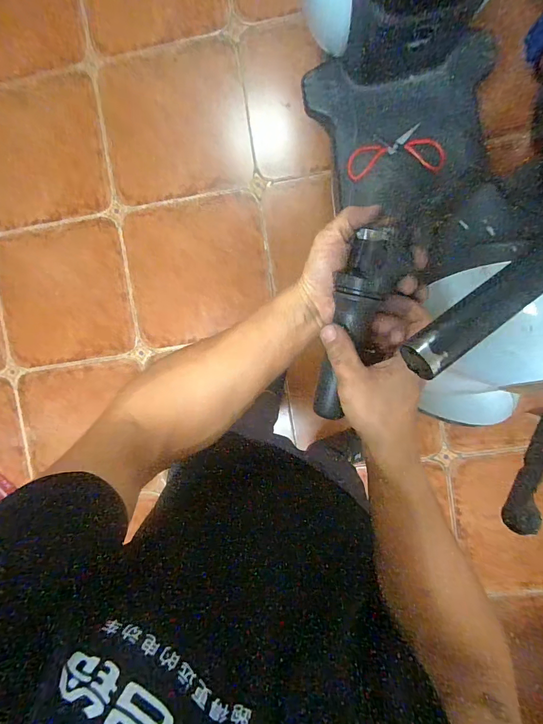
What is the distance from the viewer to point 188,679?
0.173 meters

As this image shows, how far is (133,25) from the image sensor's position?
1211 mm

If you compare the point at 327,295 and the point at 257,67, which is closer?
the point at 327,295

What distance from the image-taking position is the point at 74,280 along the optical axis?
51.50 inches

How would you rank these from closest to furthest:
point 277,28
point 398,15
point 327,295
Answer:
point 327,295 < point 398,15 < point 277,28

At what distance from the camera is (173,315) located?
1273 mm

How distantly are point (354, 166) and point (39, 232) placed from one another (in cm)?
106.2

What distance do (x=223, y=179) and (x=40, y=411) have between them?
40.23 inches

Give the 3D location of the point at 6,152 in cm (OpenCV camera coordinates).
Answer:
(-91.1, -71.9, 129.9)

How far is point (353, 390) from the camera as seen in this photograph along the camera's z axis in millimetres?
302

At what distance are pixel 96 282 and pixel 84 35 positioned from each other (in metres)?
0.804

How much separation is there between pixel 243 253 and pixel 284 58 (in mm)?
607

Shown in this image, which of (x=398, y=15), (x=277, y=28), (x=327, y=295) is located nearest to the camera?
(x=327, y=295)

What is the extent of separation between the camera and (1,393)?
52.04 inches

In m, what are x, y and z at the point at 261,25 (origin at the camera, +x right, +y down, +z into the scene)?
(-0.032, -1.041, 1.169)

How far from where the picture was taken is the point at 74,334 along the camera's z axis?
1.352 metres

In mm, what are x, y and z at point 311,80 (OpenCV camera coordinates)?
(92, -649, 871)

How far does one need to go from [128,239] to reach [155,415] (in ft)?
3.717

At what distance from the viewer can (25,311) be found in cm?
132.7

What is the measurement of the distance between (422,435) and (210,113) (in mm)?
1240

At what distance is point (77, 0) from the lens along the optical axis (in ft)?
4.078

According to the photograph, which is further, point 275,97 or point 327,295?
point 275,97
